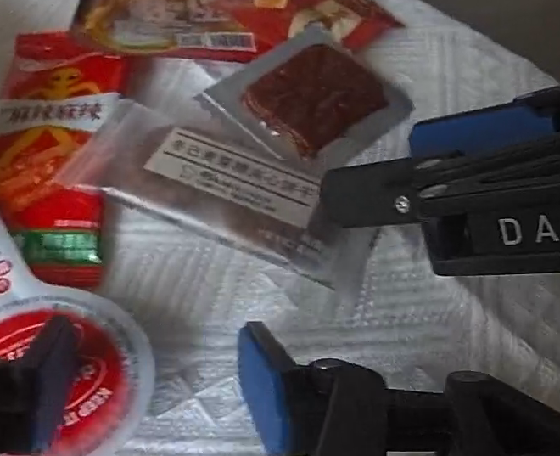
<question>How far away from the viewer does the round red-and-white sachet at (101, 386) sit? Roughly is fine.</question>
<answer>Around 15 cm</answer>
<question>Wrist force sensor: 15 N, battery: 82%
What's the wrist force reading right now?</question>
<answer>The wrist force sensor reads 15 N.</answer>
<question>What distance is pixel (28, 282) from the camera at? Roughly is fine.</question>
<answer>Around 18 cm</answer>
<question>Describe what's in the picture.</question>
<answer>Several packaged snacks and a round red-and-white item lie on a white textured cloth, with black and blue gripper parts in view.</answer>
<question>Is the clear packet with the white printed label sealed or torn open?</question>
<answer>Looks sealed</answer>
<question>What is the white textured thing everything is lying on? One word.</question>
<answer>Cloth</answer>
<question>Work out how far the red spicy packet at (59, 149) is from the camera's viewpoint. Roughly is fine.</question>
<answer>Around 22 cm</answer>
